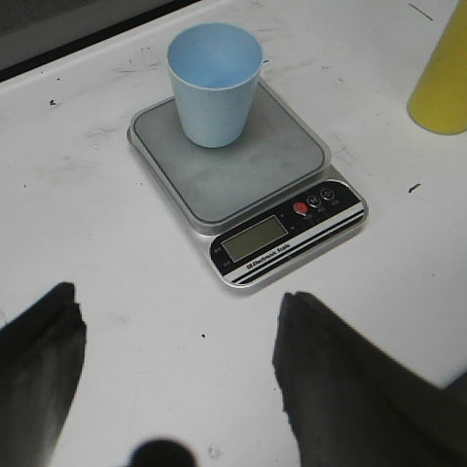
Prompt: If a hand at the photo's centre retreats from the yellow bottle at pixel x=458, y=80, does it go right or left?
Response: left

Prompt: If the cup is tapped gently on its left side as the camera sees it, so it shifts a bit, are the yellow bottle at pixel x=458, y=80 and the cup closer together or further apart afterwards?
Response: closer together

